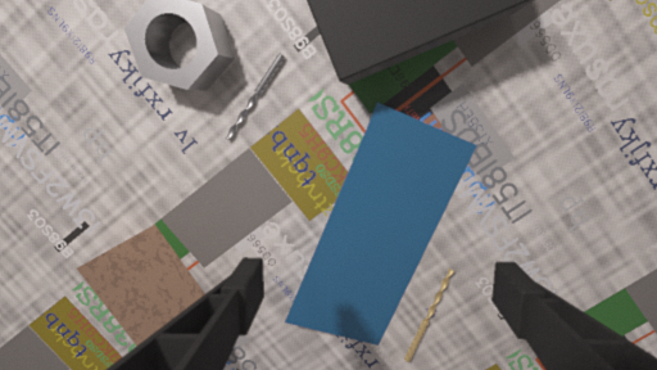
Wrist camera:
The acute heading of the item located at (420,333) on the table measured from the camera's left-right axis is 69°.
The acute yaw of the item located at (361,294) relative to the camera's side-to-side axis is 68°.
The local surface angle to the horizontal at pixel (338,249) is 13°.
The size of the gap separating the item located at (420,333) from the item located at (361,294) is 0.015 metres.
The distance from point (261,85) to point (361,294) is 0.123 metres.
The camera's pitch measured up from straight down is 15°.
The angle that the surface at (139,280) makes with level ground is 90°.
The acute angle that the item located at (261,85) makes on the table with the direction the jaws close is 55°.
